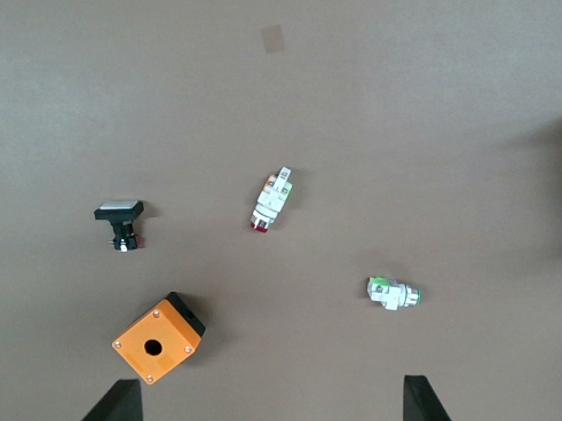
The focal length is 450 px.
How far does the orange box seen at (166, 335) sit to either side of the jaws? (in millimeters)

left: 154 mm

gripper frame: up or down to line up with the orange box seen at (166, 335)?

down

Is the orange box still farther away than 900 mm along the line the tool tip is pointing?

no

